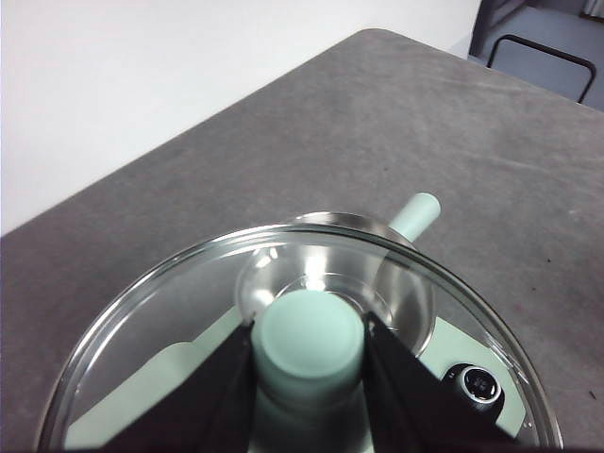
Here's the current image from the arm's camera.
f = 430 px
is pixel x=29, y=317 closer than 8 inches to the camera nope
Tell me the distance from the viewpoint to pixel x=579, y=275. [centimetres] 51.6 centimetres
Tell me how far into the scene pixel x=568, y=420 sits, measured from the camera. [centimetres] 40.6 centimetres
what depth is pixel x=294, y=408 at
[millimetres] 106 millimetres
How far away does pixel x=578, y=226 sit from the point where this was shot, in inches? 22.3 inches
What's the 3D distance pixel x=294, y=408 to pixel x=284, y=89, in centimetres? 72.1 centimetres
